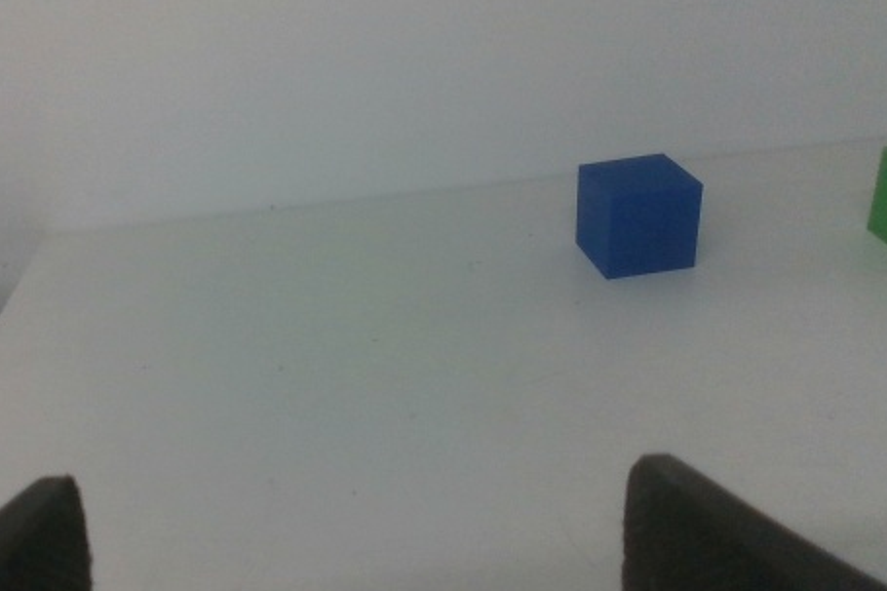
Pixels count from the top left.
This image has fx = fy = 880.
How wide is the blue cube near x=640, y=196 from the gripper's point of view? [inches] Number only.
2.7

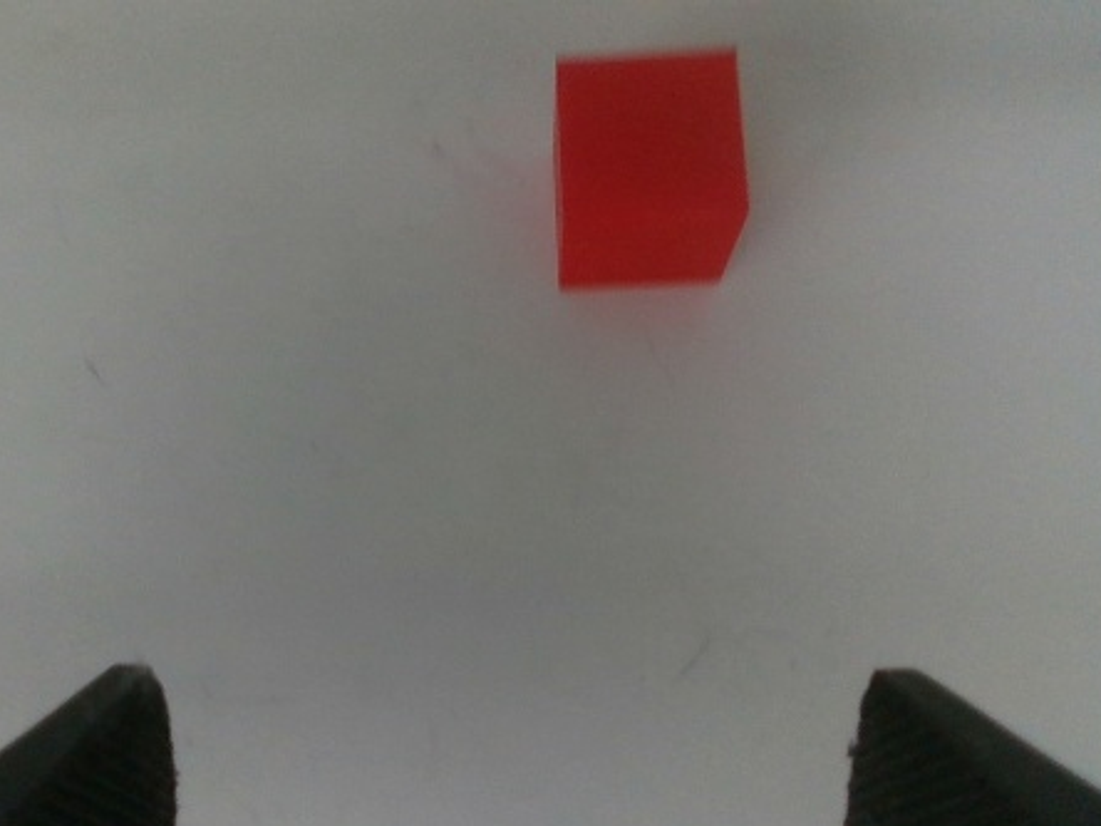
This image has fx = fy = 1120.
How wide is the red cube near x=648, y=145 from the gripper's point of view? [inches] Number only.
1.9

